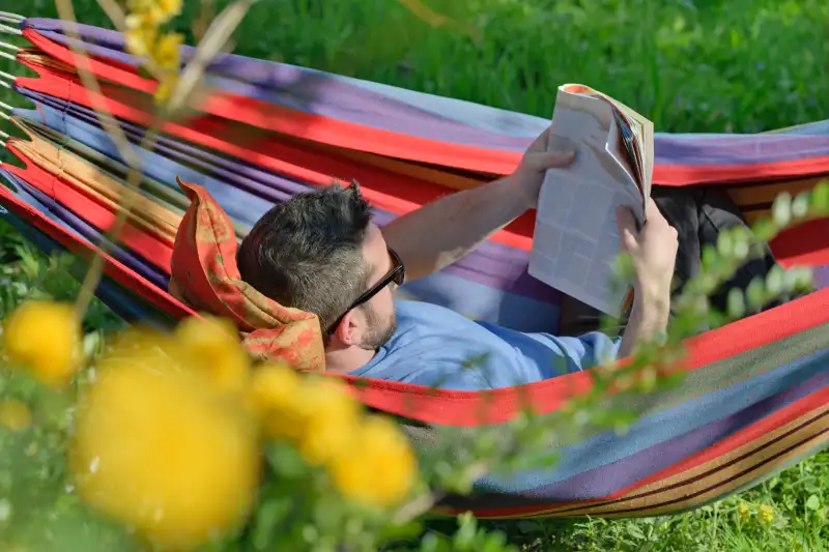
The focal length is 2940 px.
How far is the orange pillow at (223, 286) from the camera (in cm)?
349.3
